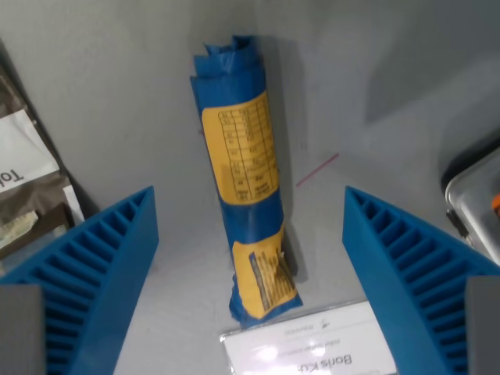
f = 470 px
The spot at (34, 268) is 15 centimetres above the table.
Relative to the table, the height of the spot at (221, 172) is 3 centimetres.
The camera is 24 centimetres above the table.
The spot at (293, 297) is 2 centimetres above the table.
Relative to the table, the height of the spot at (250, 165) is 3 centimetres.
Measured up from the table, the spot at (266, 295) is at 3 centimetres.
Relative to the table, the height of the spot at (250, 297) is 3 centimetres.
